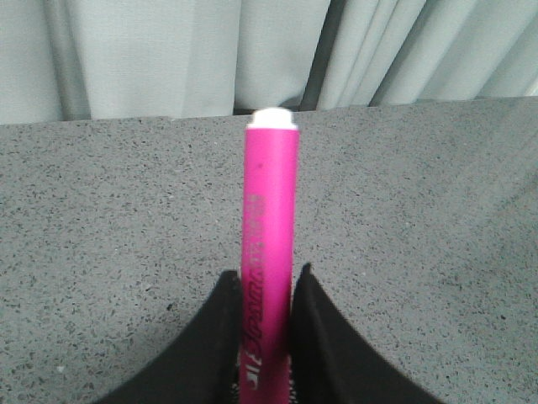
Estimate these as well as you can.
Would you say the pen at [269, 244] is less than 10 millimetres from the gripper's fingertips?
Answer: no
